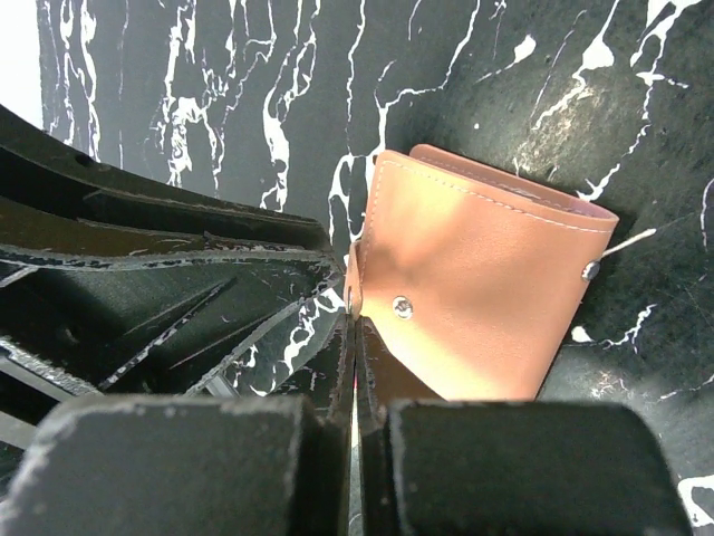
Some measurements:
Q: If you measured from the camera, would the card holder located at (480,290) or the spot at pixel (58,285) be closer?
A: spot at pixel (58,285)
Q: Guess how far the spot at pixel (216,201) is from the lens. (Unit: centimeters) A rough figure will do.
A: 15
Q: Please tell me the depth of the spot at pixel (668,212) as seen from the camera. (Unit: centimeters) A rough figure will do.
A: 12
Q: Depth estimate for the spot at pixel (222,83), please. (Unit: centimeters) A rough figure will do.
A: 23
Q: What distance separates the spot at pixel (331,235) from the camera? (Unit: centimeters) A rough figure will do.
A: 20
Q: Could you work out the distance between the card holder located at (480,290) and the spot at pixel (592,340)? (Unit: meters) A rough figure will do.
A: 0.04
